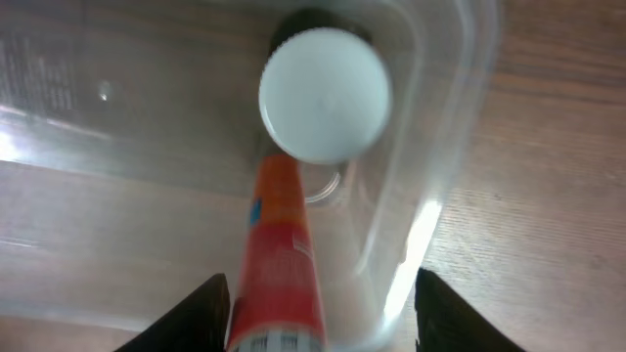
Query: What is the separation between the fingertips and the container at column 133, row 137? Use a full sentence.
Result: The straight-line distance between the gripper tips and the container at column 133, row 137 is 15.7 cm.
